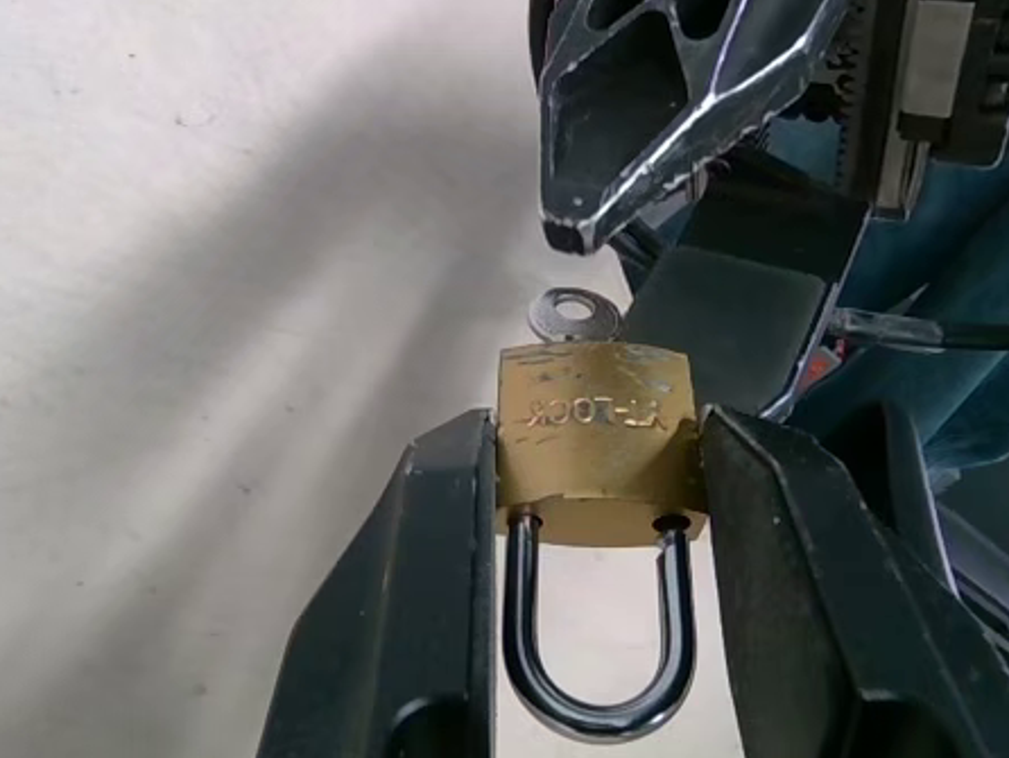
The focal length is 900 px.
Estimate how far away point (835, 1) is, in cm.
9.3
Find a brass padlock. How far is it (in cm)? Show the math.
Pixel: (596, 415)
Edge pixels: (601, 345), (601, 741)
Size in pixels = 741 - 345 = 396 px
Actual size: about 4.1 cm
Distance from the camera = focal length * actual size / size in pixels = 900 * 4.1 / 396 = 9.3 cm
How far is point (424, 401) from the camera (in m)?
0.203
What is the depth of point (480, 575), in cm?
7.0
